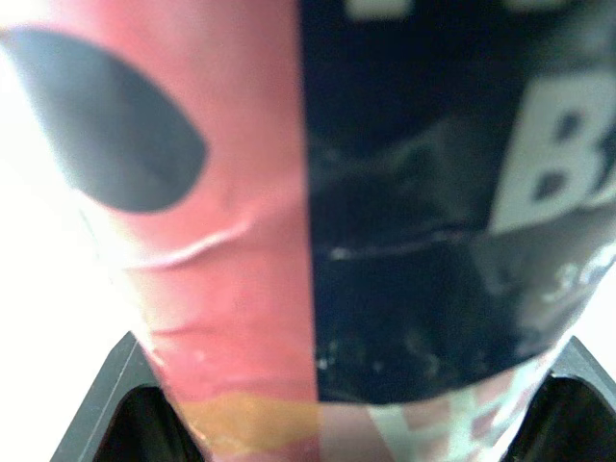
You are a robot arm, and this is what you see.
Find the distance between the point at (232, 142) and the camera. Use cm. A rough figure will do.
4 cm
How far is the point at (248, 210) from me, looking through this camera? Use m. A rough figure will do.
0.04 m
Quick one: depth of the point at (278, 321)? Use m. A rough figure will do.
0.05 m
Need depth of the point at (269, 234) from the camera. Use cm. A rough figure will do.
4 cm
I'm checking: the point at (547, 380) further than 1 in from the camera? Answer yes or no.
yes
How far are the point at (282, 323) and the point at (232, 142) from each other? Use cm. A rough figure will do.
2 cm
